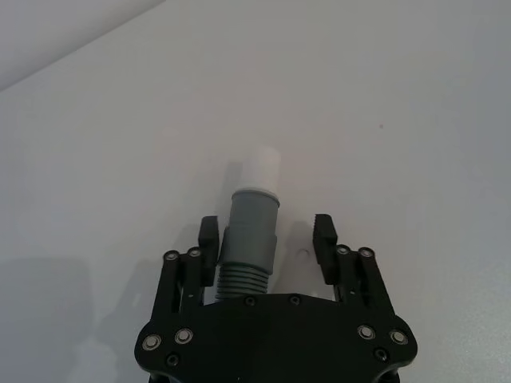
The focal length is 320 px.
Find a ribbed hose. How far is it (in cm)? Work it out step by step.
Pixel: (238, 279)
Edge pixels: (218, 281), (267, 281)
Size in pixels = 267 - 218 = 49 px
Actual size ≈ 2.3 cm
Depth = focal length · actual size / size in pixels = 320 · 2.3 / 49 = 15.0 cm
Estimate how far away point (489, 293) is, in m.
0.15
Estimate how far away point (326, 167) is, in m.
0.17
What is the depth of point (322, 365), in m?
0.09
